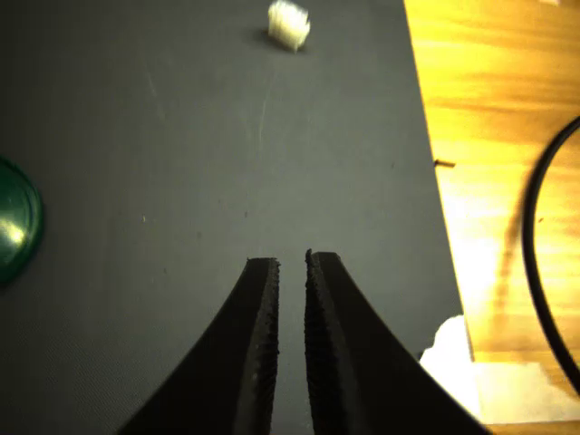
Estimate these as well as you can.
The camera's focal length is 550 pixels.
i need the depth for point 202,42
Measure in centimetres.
30.9 cm
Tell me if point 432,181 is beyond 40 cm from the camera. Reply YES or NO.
NO
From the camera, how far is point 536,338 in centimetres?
26.3 cm
